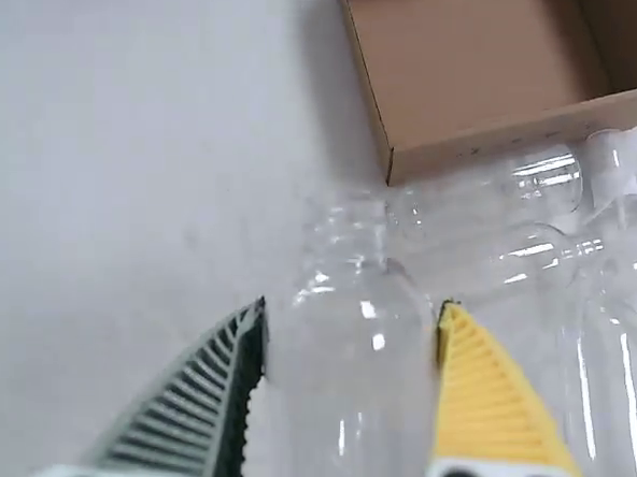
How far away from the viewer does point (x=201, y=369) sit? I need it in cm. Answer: 10.1
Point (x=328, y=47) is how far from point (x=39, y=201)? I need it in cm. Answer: 22.7
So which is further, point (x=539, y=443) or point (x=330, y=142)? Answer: point (x=330, y=142)
